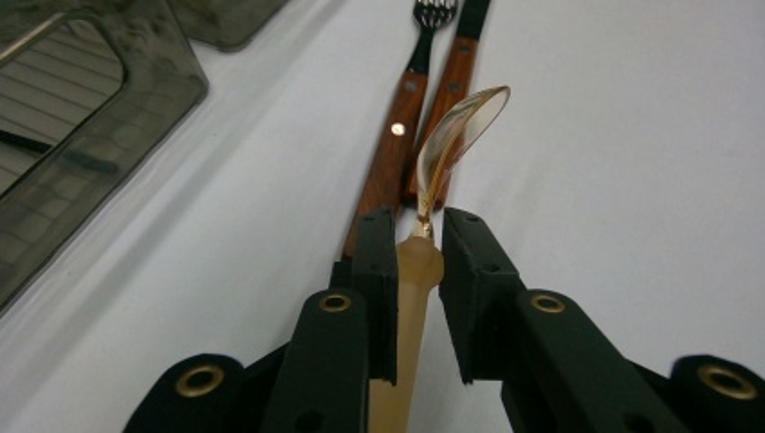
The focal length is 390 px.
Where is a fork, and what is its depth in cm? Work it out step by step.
Pixel: (397, 143)
Endpoints: (385, 124), (416, 133)
Apparent size = √((416 - 385)² + (133 - 124)²) = 32 px
Real size ≈ 1.4 cm
Distance = focal length · real size / apparent size = 390 · 1.4 / 32 = 17.1 cm
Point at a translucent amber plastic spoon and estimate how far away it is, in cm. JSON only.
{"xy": [466, 121], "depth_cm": 11.5}
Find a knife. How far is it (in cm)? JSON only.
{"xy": [453, 91], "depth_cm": 18.0}
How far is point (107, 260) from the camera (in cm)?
14.9
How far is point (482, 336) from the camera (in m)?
0.078
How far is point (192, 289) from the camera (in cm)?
14.3
